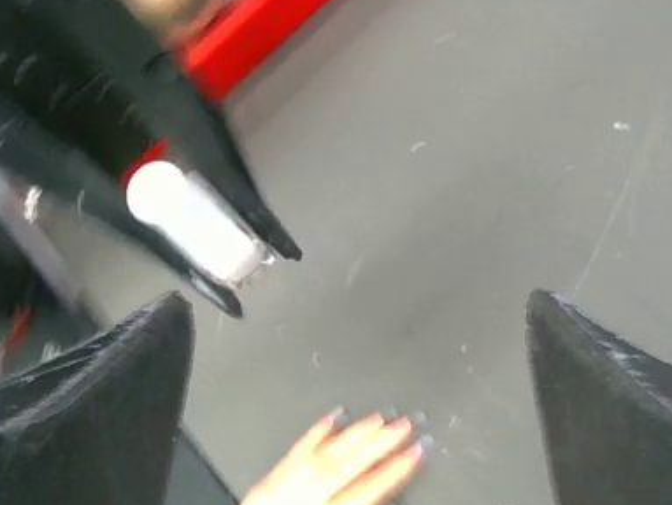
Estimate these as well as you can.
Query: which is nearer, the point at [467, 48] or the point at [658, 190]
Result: the point at [658, 190]
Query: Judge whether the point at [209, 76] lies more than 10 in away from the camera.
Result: yes
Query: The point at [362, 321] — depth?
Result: 20.5 in
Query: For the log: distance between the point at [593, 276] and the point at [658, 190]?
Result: 3.2 in
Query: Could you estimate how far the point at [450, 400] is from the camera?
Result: 19.1 in
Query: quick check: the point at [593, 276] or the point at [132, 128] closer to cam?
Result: the point at [132, 128]
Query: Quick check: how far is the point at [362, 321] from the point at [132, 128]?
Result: 11.8 in
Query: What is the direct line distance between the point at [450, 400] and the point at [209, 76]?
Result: 12.9 in
